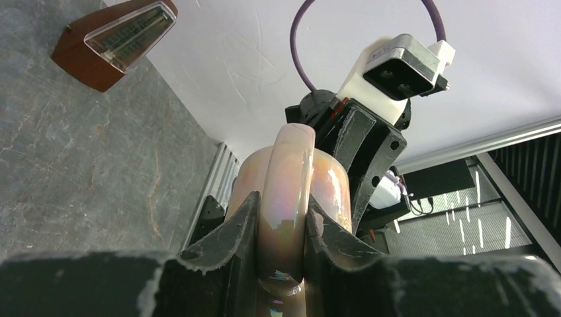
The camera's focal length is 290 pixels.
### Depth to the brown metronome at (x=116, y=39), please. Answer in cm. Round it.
About 46 centimetres from the camera.

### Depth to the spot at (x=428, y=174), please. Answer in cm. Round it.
About 110 centimetres from the camera.

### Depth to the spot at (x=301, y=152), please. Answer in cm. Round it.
About 13 centimetres from the camera.

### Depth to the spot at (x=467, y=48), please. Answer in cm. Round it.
About 67 centimetres from the camera.

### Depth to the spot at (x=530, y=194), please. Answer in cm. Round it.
About 333 centimetres from the camera.

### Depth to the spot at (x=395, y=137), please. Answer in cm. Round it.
About 23 centimetres from the camera.

